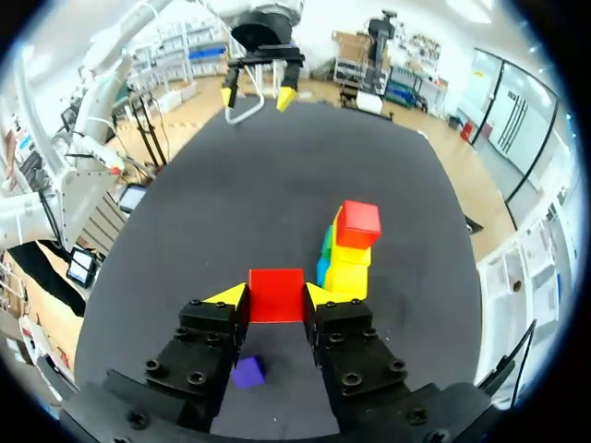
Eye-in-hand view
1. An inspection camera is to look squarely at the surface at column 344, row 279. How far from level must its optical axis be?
85°
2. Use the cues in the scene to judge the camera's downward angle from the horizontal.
56°
